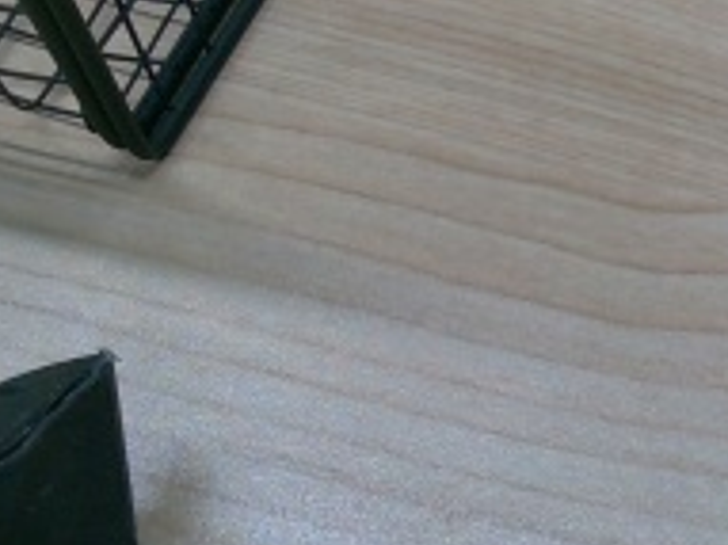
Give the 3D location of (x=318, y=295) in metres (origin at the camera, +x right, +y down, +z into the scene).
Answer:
(-0.006, 0.003, 0.112)

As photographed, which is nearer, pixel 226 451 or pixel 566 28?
pixel 226 451

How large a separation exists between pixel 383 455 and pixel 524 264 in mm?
32

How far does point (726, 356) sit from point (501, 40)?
62 millimetres

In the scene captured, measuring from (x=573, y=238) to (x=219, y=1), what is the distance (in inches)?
2.72

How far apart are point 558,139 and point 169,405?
0.217ft

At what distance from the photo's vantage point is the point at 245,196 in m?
0.12

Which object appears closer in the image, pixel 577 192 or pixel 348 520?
pixel 348 520

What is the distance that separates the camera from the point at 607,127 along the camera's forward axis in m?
0.12

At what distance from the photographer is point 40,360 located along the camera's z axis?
0.365 feet

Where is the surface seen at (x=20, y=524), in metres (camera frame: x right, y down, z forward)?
(-0.027, 0.020, 0.067)

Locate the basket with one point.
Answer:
[123,47]

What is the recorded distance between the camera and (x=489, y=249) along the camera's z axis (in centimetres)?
11.3

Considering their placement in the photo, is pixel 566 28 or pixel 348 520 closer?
pixel 348 520

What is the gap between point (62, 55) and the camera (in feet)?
0.34

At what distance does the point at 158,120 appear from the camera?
127mm

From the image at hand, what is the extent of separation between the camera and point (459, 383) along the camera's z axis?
10.3cm

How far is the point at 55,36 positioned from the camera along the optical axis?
0.336 feet
